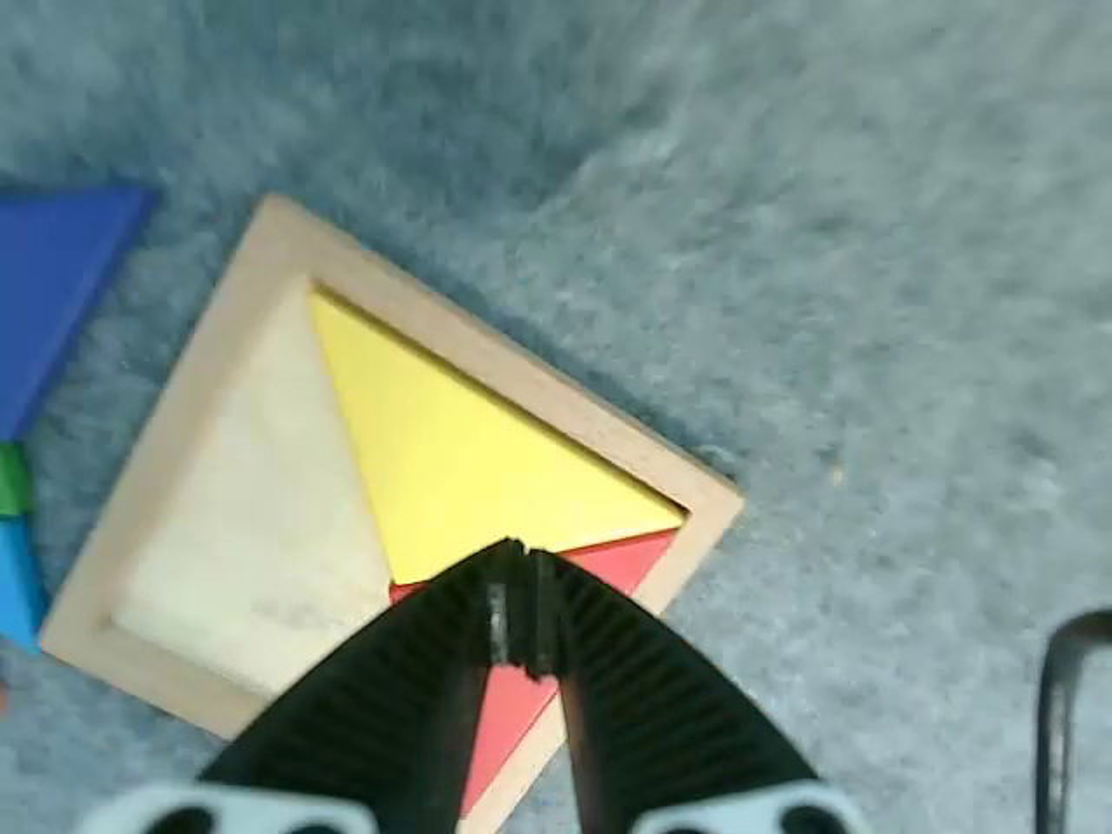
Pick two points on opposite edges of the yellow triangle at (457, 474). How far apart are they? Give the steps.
True span ≈ 5.0 cm
Opposite edges: (393, 580), (503, 399)
Apparent span = √((503 - 393)² + (580 - 399)²) = 212 px
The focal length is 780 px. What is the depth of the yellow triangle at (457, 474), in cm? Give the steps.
Depth = focal length × true span / apparent span = 780 × 5.0 / 212 = 18.4 cm
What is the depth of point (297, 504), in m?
0.183
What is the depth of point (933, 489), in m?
0.188
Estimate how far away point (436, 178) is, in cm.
16.3
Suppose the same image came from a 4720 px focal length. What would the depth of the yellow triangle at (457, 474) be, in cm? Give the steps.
Depth = focal length × true span / apparent span = 4720 × 5.0 / 212 = 111.3 cm
